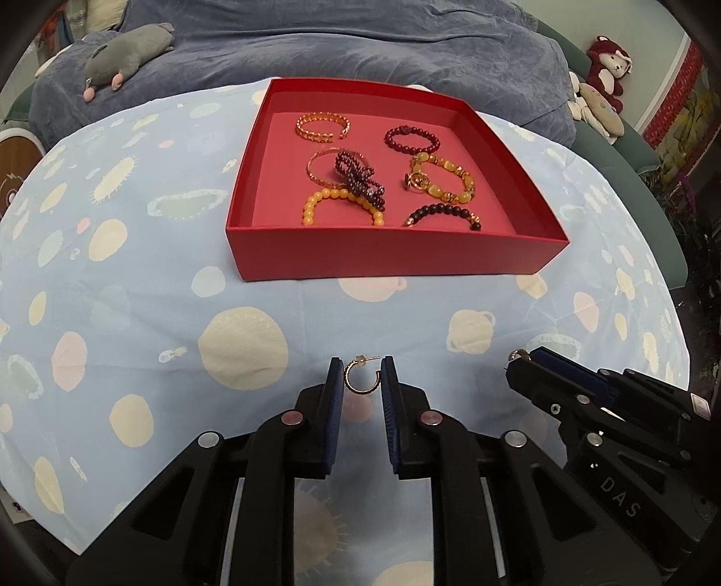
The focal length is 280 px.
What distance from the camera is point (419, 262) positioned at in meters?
0.173

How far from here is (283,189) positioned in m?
0.208

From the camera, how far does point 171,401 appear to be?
12.2cm

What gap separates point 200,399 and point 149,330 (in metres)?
0.058

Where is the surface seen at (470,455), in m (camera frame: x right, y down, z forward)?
(0.029, 0.043, 0.061)

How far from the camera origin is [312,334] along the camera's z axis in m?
0.159

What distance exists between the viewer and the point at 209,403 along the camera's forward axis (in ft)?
0.419

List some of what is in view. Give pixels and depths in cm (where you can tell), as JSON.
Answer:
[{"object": "purple bead bracelet", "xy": [357, 180]}, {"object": "round bench", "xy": [136, 315], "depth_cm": 13.9}, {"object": "gold cuff bracelet", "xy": [322, 126]}, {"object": "dark red bead bracelet", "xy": [411, 139]}, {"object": "yellow bead bracelet", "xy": [342, 207]}, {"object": "grey plush toy", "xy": [127, 57]}]

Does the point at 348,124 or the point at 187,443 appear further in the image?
the point at 348,124

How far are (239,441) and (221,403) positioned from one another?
69mm

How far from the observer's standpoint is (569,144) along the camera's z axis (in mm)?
834

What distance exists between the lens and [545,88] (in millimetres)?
765

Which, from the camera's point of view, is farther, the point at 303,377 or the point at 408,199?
the point at 408,199

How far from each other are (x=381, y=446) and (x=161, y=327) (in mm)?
150

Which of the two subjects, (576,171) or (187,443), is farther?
(576,171)

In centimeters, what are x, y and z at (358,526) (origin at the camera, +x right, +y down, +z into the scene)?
(-0.1, 12.5, 11.0)

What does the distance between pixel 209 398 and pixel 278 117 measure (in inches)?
11.63

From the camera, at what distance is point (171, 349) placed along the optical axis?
13.6cm
